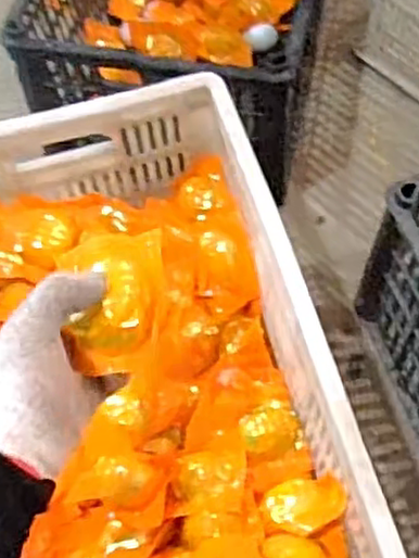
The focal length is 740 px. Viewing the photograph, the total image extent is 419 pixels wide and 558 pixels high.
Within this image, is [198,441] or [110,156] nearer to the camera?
[198,441]

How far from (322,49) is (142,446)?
636mm

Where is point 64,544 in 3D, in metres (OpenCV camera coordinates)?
(-0.117, 0.214, 0.613)

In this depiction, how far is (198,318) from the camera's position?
71.7cm

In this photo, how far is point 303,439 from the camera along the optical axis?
0.64m

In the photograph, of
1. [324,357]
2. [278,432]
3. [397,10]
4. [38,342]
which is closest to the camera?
[38,342]

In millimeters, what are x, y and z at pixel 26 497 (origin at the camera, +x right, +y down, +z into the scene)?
(-97, 116, 403)

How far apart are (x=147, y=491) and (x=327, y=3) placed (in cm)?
76.2

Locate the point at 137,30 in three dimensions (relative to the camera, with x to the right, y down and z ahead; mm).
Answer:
(-96, -330, 969)

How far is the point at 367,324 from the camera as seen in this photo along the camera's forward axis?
828 mm

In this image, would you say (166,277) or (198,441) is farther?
(166,277)

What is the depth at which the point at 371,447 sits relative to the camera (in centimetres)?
75.1

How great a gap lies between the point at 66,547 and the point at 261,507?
0.531ft

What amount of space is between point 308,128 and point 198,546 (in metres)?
0.58

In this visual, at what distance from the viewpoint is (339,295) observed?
848mm

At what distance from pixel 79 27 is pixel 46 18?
0.323 ft

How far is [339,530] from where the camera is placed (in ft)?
1.90

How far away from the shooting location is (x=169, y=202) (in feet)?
2.54

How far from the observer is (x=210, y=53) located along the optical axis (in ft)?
3.20

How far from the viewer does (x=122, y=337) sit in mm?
455

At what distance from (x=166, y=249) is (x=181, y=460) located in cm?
21.4

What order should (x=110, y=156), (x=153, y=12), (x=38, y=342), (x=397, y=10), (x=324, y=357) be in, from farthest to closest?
1. (x=153, y=12)
2. (x=397, y=10)
3. (x=110, y=156)
4. (x=324, y=357)
5. (x=38, y=342)

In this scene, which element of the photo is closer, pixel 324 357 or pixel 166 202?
pixel 324 357
